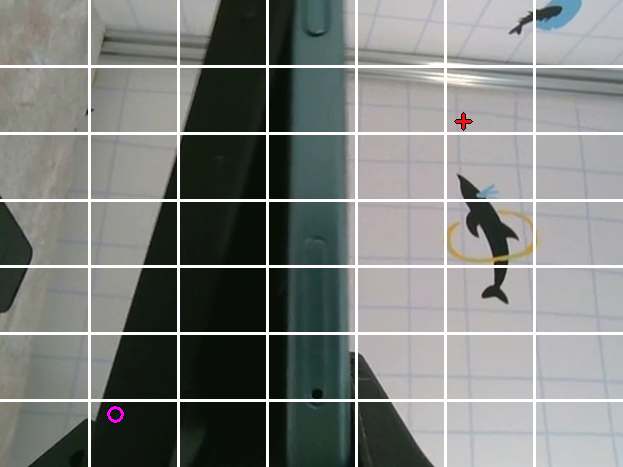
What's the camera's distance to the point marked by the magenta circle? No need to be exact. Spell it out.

six centimetres

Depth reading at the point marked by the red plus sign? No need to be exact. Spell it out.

seventy-four centimetres

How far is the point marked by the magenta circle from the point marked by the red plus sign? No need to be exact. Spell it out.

seventy-five centimetres

